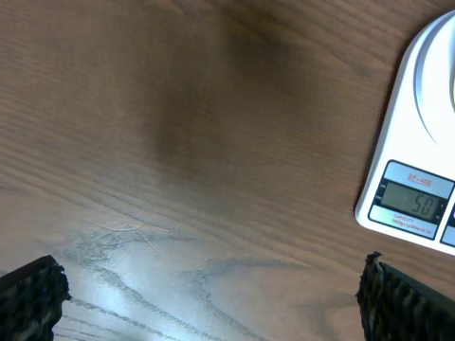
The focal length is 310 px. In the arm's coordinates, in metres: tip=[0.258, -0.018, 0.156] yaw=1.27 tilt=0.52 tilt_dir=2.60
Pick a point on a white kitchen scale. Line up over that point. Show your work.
White kitchen scale: pixel (438, 197)
Where the gripper would land: (187, 219)
Offset right in the picture ~ 0.216 m
Offset up in the picture ~ 0.020 m
Picture right, in the arm's axes = (cos(yaw), sin(yaw)) = (cos(1.27), sin(1.27)) = (0.296, 0.955)
Picture up, in the arm's axes = (-sin(yaw), cos(yaw)) = (-0.955, 0.296)
Move = offset right * picture right + offset up * picture up = 0.216 * (0.296, 0.955) + 0.020 * (-0.955, 0.296) = (0.045, 0.212) m
Target = tip + move = (0.258, -0.018) + (0.045, 0.212) = (0.303, 0.194) m
Length of the move = sqrt(0.045**2 + 0.212**2) = 0.217 m
Lined up to begin with (within 0.02 m)? 0.217 >= 0.02, so no
